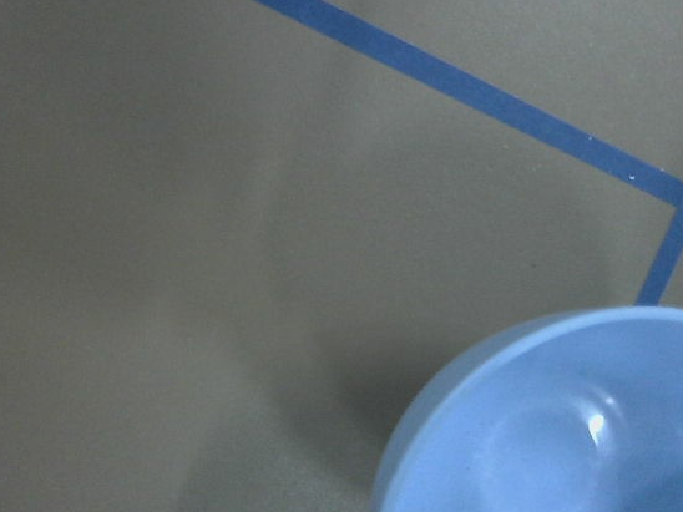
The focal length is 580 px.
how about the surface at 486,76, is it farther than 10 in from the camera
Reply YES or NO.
NO
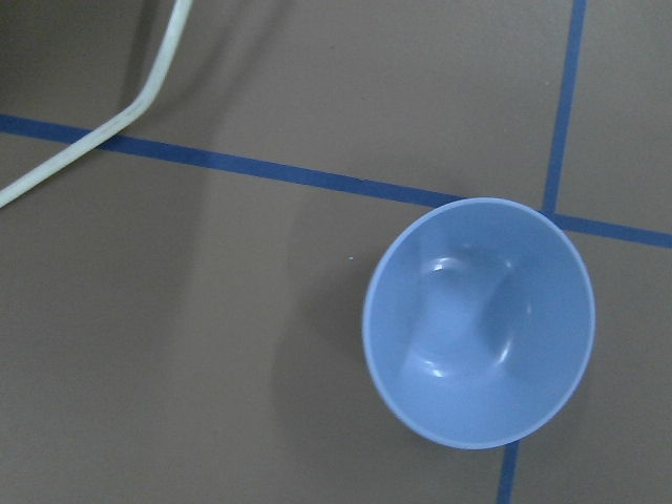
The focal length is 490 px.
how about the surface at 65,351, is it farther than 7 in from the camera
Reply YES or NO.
YES
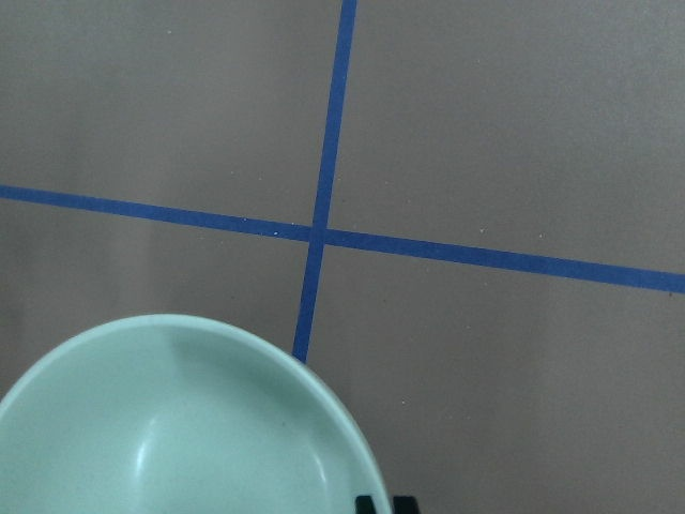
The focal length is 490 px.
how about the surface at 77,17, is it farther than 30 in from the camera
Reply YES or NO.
NO
